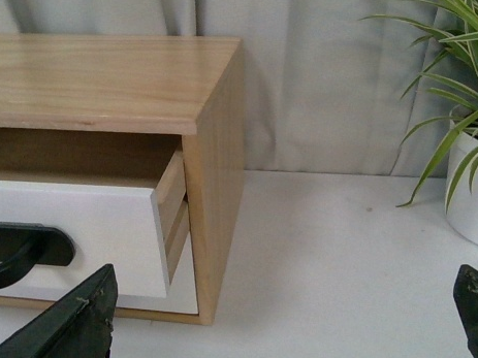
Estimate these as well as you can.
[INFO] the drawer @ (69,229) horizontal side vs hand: left
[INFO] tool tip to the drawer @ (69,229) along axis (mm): 117
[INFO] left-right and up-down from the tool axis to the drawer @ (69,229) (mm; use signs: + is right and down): [-110, 73]
